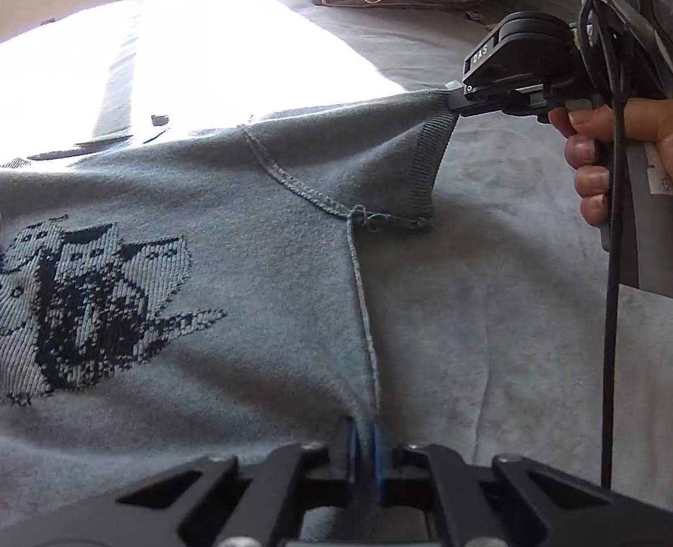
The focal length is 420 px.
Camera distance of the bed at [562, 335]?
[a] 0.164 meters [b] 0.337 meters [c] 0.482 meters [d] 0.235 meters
d
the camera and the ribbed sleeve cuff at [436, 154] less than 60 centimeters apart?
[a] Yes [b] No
a
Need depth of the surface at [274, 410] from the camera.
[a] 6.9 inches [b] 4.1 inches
a
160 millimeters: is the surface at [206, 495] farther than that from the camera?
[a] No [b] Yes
a
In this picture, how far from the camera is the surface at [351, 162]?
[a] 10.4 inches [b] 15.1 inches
a
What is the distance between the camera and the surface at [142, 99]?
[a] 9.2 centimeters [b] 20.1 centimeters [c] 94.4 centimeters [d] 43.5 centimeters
d
